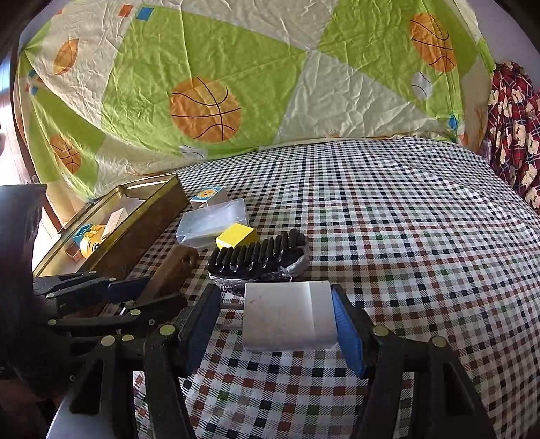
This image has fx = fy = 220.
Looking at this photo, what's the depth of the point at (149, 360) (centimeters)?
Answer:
Depth: 5.3 cm.
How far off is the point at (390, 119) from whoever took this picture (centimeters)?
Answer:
Somewhere near 37.8 cm.
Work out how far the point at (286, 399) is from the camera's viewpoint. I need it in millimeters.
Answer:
The camera is 90 mm from the point at (286, 399).
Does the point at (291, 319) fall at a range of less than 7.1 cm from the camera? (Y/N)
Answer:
N
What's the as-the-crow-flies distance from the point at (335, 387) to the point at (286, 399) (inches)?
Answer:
Roughly 1.2 in in a straight line.
